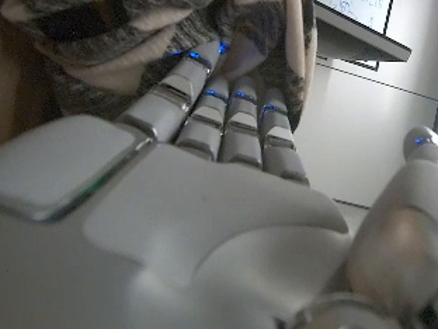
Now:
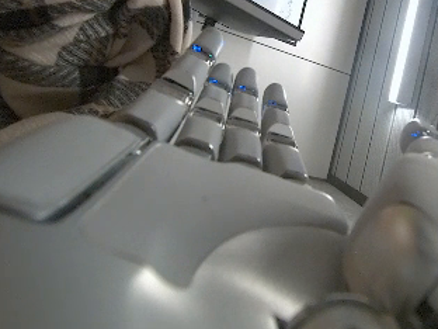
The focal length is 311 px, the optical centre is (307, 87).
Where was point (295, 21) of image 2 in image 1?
hidden
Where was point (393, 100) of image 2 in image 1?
out of view
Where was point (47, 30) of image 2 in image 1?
[122, 37]
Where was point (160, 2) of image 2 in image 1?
out of view
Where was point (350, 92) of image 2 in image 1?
out of view
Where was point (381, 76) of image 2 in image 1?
out of view
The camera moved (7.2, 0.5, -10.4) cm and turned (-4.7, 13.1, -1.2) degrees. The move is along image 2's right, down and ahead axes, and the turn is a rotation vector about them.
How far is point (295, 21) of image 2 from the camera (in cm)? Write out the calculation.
In image 1: hidden, so can't triangulate
Estimated depth ≈ 222.9 cm
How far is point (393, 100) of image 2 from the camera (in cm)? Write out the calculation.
In image 1: out of view, so can't triangulate
Estimated depth ≈ 200.8 cm
